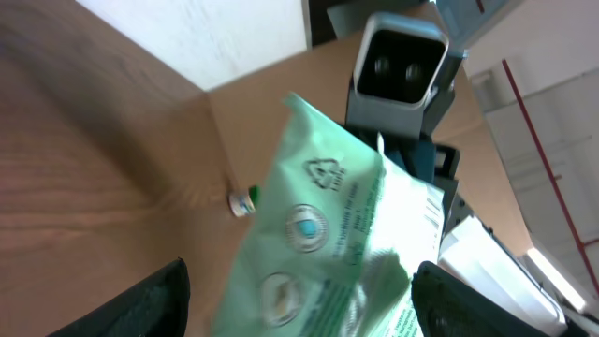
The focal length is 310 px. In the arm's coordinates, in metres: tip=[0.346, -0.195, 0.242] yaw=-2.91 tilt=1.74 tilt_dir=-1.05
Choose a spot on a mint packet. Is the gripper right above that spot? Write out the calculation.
Mint packet: at (343, 235)
Where the gripper would land: (298, 276)
Gap right in the image ~ -0.002 m
Gap up in the image ~ 0.004 m
Image right, in the arm's axes = (cos(yaw), sin(yaw)) = (cos(-2.91), sin(-2.91)) = (-0.973, -0.230)
Image up, in the arm's axes = (-sin(yaw), cos(yaw)) = (0.230, -0.973)
Move = gap right * image right + gap up * image up = -0.002 * (-0.973, -0.230) + 0.004 * (0.230, -0.973) = (0.003, -0.003) m
Target = tip + move = (0.346, -0.195) + (0.003, -0.003) = (0.349, -0.198) m
Distance to move = sqrt(0.003**2 + (-0.003)**2) = 0.004 m
Lined up (within 0.02 m)? 0.004 < 0.02, so yes
